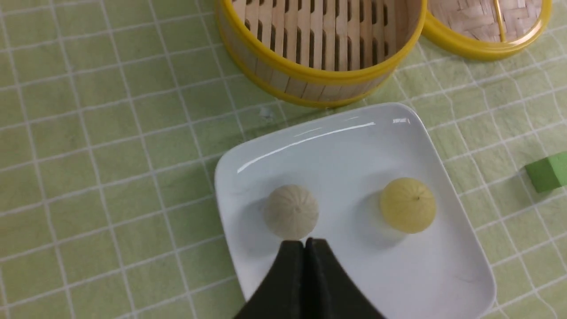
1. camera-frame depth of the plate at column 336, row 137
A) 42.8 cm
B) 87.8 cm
A) 42.8 cm
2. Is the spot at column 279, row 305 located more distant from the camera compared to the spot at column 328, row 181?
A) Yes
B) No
B) No
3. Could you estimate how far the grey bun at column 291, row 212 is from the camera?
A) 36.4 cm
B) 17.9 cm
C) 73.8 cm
A) 36.4 cm
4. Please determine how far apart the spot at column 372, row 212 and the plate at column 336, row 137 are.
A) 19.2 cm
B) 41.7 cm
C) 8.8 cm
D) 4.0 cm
C) 8.8 cm
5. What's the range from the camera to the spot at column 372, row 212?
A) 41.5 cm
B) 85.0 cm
A) 41.5 cm
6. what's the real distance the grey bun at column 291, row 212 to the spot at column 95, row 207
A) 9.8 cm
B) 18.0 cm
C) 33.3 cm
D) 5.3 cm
B) 18.0 cm
